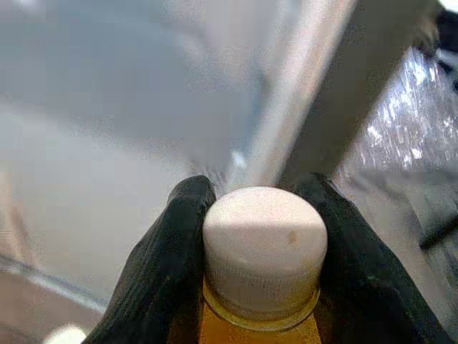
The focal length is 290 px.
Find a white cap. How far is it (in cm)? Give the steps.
Position in the image: (266, 236)
Edges: (265, 187), (265, 330)
Size in pixels = 330 - 187 = 143 px
Actual size: about 3.4 cm
Depth = focal length * actual size / size in pixels = 290 * 3.4 / 143 = 6.9 cm
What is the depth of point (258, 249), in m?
0.061
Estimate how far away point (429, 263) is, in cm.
86.2
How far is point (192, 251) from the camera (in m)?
0.061
